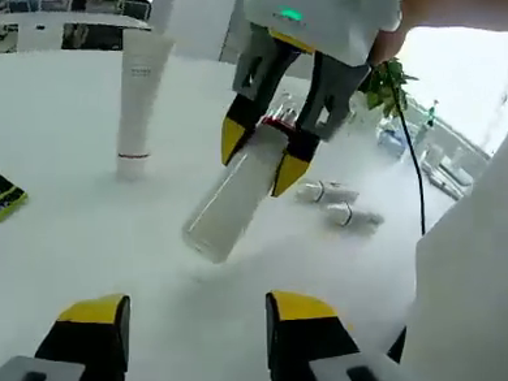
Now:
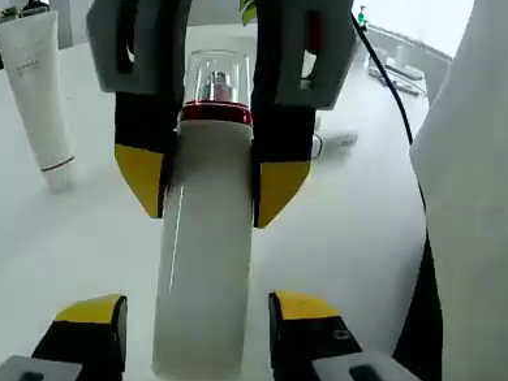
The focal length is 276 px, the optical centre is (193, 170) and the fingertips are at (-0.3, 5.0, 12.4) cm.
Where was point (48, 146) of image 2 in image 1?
[131, 138]
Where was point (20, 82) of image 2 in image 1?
[130, 80]
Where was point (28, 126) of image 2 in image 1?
[122, 115]
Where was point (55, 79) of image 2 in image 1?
[157, 91]
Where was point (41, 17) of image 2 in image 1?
[163, 37]
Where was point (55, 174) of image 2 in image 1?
[128, 163]
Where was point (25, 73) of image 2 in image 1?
[136, 75]
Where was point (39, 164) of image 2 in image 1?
[118, 149]
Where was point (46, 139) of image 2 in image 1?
[132, 132]
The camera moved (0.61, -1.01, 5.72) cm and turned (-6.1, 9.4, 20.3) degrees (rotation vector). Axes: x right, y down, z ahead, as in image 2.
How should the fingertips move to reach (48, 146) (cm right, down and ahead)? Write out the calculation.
In image 1: (131, 138)
Lens distortion: too large to triangulate
Estimated depth ≈ 24.7 cm
Right of the camera ≈ -14.4 cm
Down from the camera ≈ -2.4 cm
Offset = (right, down, depth) − fingertips = (-14.4, -2.4, 24.7) − (-0.3, 5.0, 12.4) = (-14.1, -7.4, 12.3) cm
Between the fingers? no
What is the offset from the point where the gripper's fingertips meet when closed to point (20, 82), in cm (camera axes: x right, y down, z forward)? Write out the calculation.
In image 1: (130, 80)
Lens distortion: too large to triangulate
Estimated depth ≈ 20.1 cm
Right of the camera ≈ -15.4 cm
Down from the camera ≈ -7.9 cm
Offset = (right, down, depth) − fingertips = (-15.4, -7.9, 20.1) − (-0.3, 5.0, 12.4) = (-15.1, -12.9, 7.7) cm
Between the fingers? no
